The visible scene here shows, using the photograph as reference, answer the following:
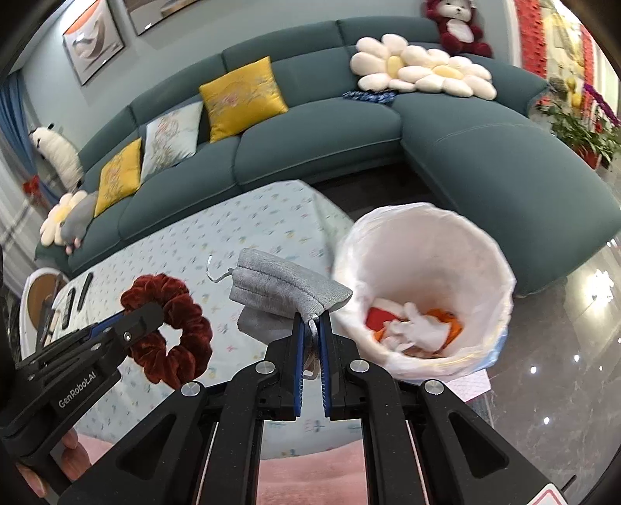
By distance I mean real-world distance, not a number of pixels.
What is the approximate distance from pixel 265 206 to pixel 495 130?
2.558 feet

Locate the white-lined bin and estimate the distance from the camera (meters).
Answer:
(422, 229), 0.371 meters

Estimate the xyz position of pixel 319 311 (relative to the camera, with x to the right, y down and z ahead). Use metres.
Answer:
(0.003, 0.024, 0.114)

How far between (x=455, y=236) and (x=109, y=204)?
1650 mm

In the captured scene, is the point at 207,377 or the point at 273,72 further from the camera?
the point at 273,72

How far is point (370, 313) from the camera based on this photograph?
0.460 meters

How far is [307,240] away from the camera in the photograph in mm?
408

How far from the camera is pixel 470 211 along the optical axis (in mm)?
502

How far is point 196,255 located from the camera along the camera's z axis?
46.9 cm

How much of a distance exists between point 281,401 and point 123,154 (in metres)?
1.724

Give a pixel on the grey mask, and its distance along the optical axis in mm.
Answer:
[285,285], 129 mm

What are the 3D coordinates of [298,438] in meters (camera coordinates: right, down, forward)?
(-0.015, 0.204, 0.223)

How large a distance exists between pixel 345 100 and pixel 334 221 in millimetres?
760

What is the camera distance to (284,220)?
458 mm

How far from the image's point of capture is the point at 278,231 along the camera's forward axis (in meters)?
0.443

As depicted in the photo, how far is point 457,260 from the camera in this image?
368 millimetres

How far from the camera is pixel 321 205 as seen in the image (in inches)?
21.15

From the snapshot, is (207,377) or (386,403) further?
(207,377)

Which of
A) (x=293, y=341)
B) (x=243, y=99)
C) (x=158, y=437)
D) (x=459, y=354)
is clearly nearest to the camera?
(x=158, y=437)
